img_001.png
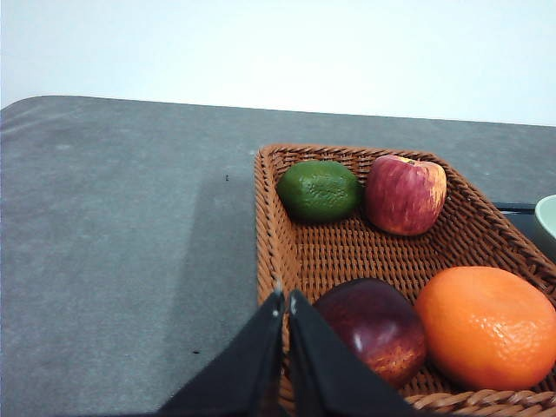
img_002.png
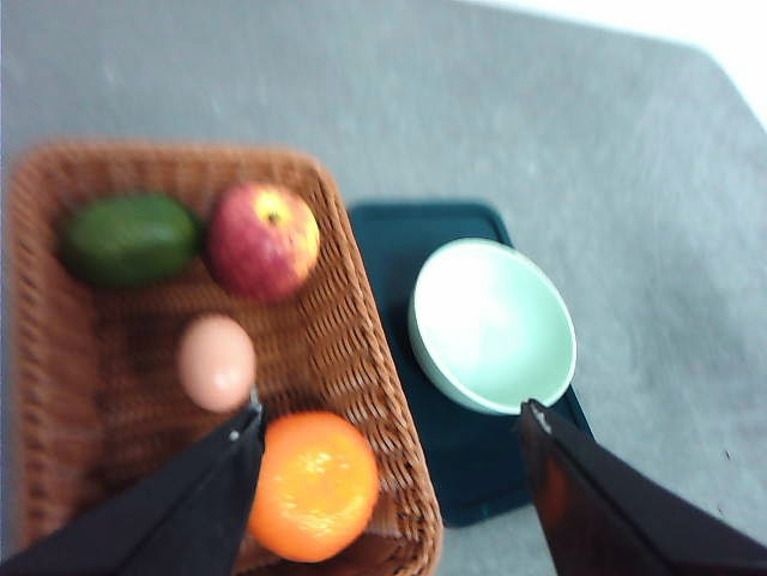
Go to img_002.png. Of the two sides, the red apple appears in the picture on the left.
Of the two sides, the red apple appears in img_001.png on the right.
